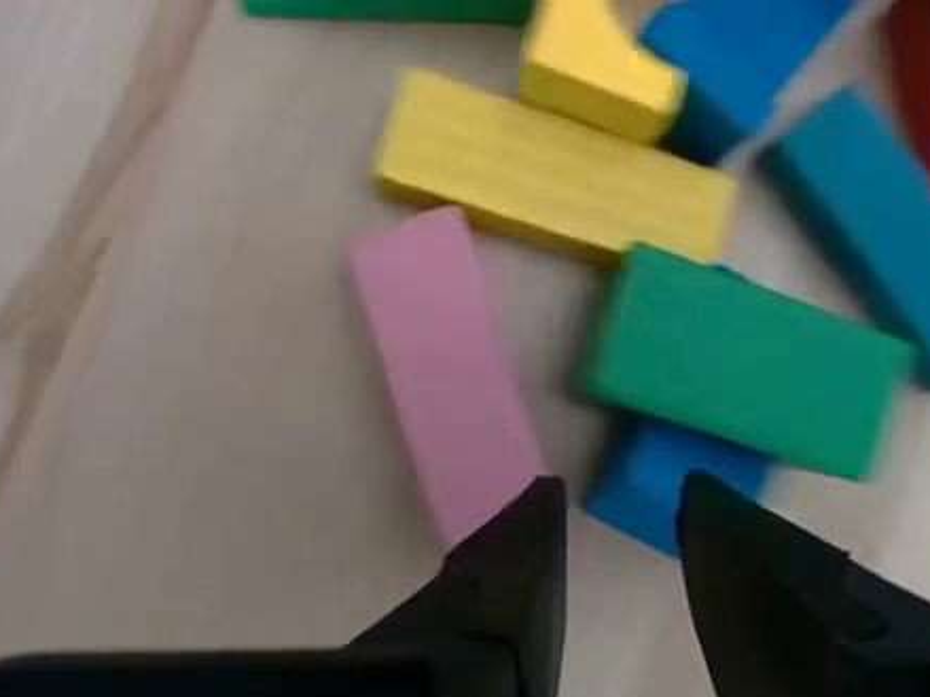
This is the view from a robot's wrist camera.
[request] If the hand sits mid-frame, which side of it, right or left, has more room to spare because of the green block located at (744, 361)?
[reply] left
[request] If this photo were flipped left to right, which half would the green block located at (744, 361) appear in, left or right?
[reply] left
